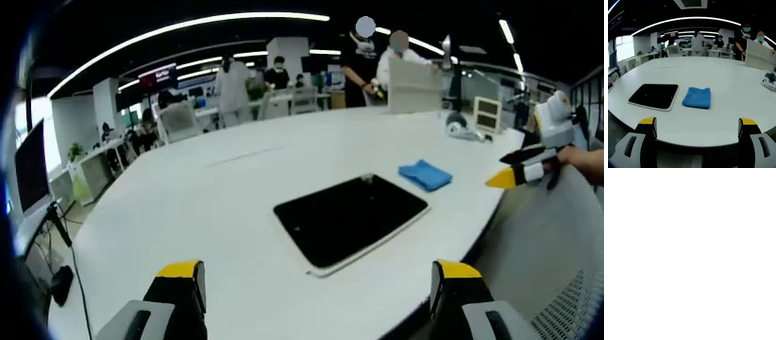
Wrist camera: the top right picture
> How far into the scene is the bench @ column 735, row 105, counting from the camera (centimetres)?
Estimated at 23.3 cm.
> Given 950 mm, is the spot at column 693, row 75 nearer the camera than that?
Yes
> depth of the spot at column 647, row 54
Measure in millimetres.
It's 3334 mm away.
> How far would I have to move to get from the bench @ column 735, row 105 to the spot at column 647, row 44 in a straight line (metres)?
Close to 7.558 m.
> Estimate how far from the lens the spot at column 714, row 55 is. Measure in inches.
Roughly 110.6 in.
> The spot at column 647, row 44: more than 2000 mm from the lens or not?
Yes
